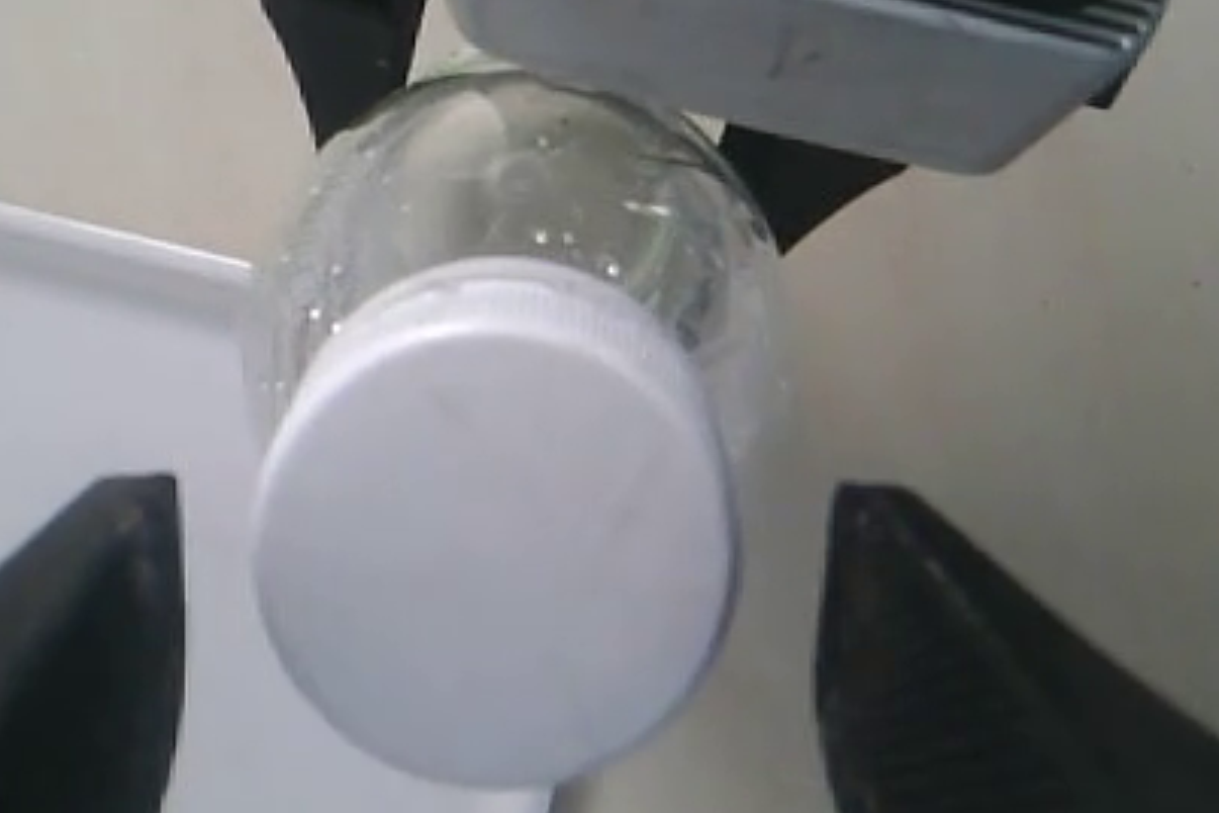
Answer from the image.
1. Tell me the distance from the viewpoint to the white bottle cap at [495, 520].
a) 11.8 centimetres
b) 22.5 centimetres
a
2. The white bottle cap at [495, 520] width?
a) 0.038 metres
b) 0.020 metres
a
